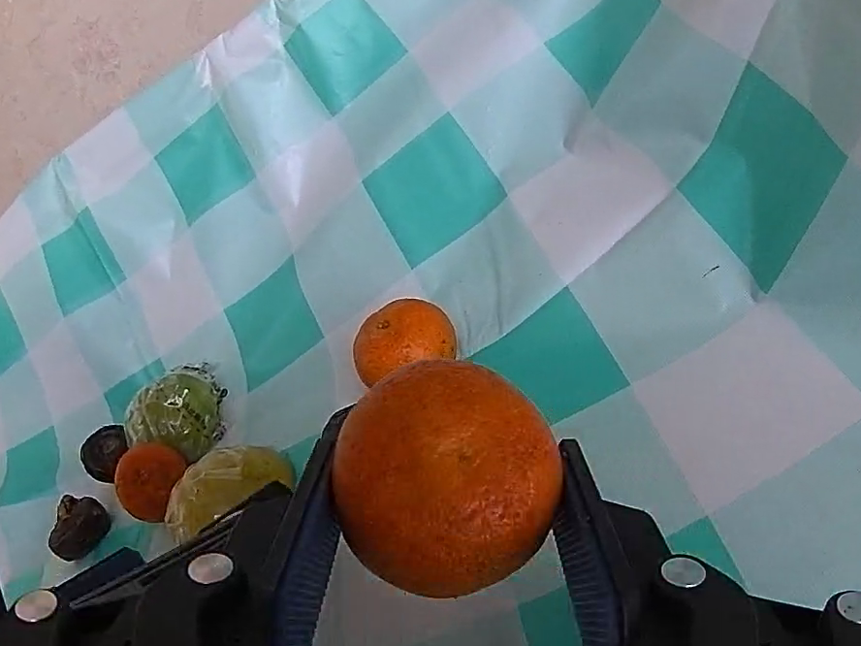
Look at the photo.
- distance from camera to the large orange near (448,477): 9.7 centimetres.
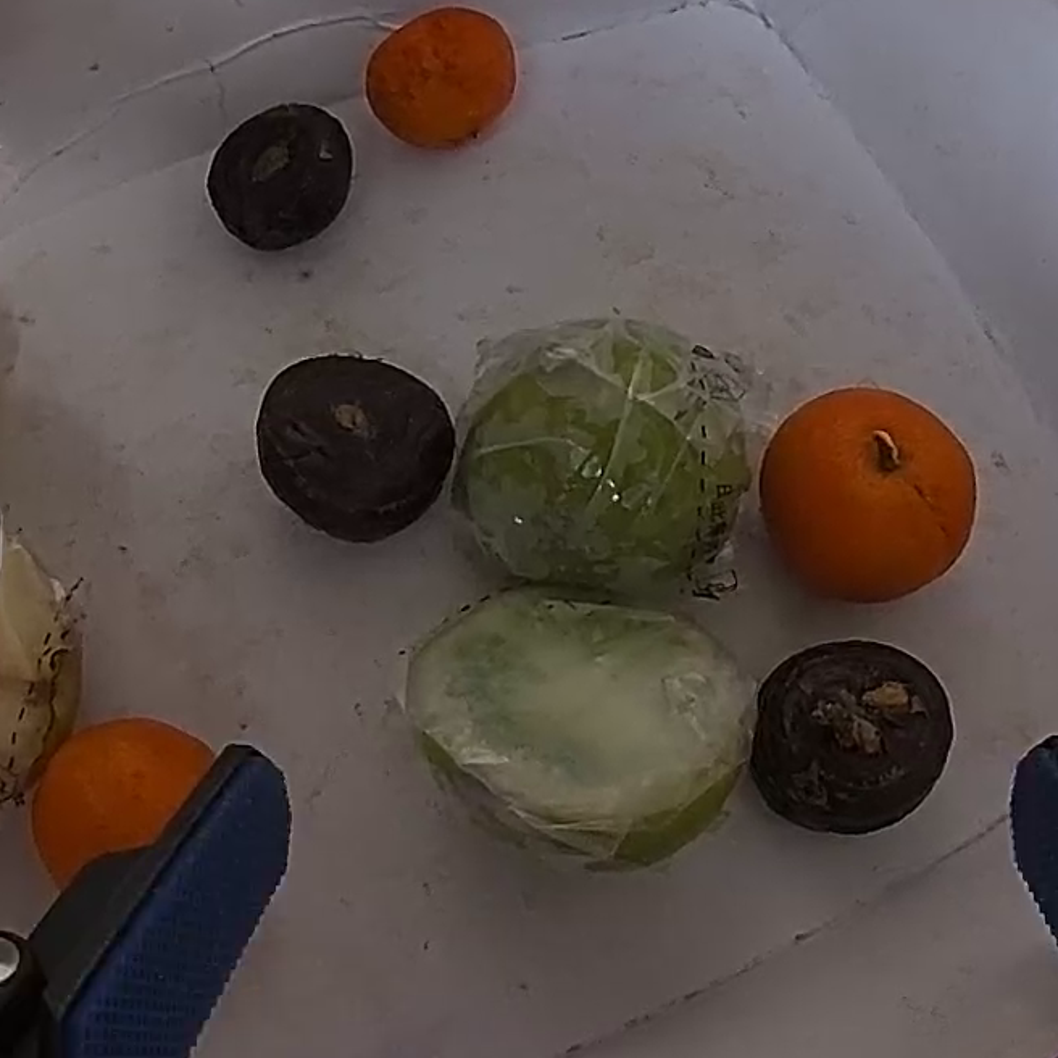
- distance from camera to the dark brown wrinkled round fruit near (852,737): 18.4 centimetres.
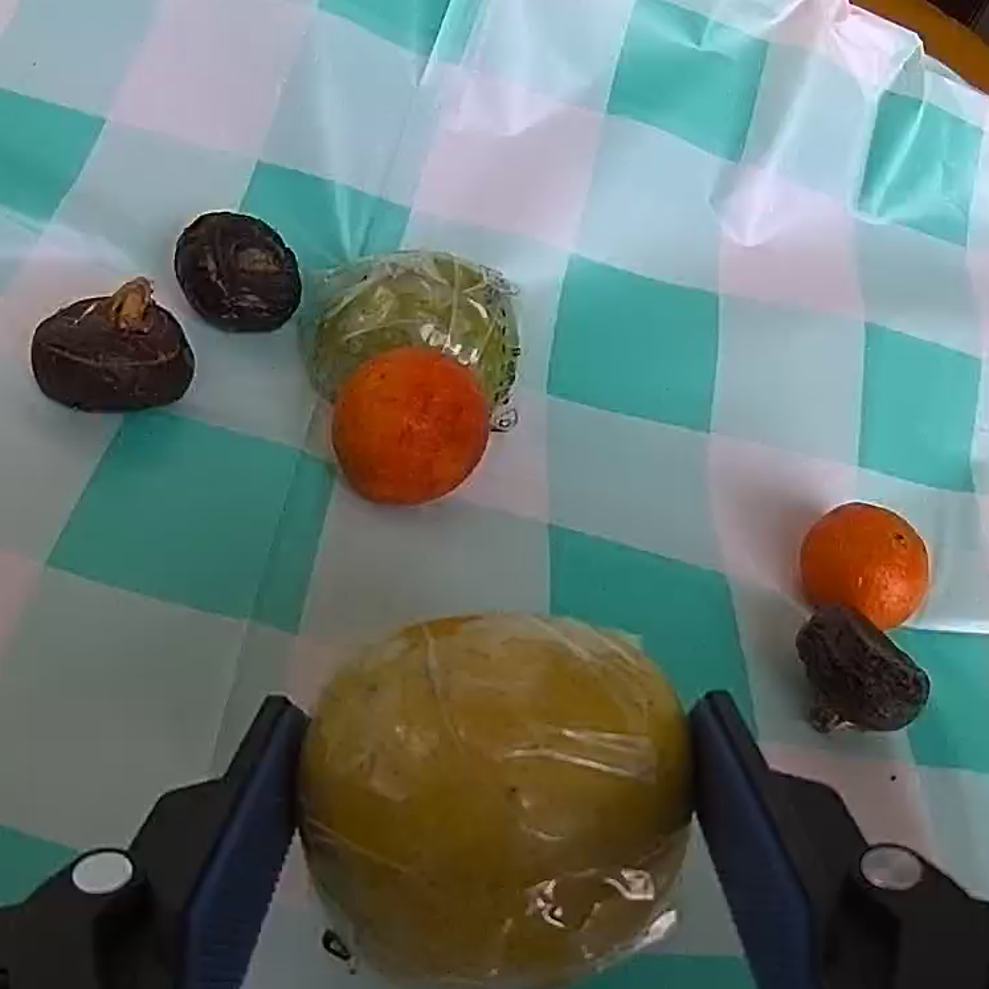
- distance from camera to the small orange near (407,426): 18.5 centimetres.
